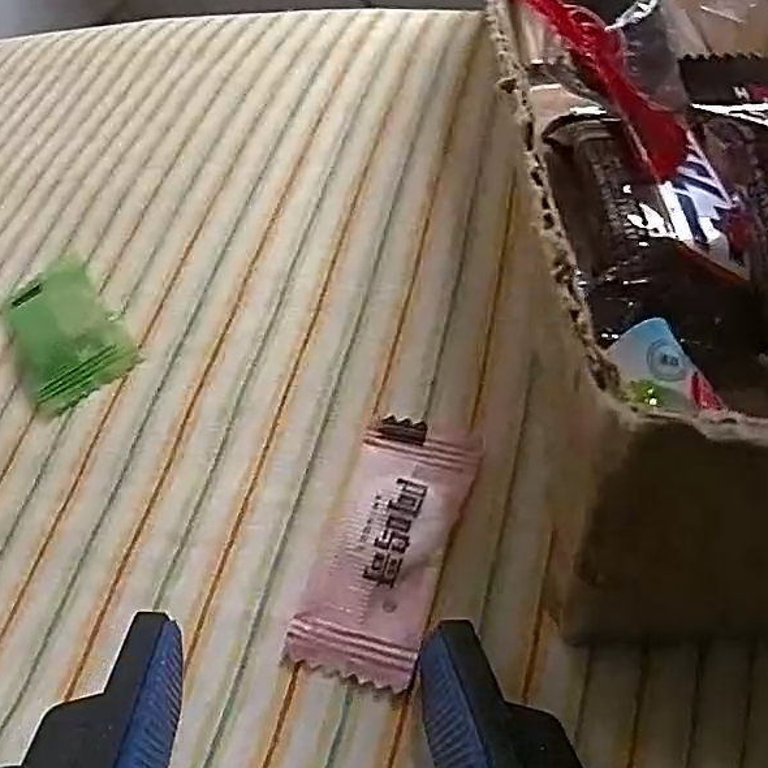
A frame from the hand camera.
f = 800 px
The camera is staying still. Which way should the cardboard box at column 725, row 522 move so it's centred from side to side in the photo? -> Left.
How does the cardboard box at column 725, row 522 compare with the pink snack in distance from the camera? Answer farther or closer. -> Closer.
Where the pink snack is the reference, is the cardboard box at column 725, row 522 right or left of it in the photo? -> Right.
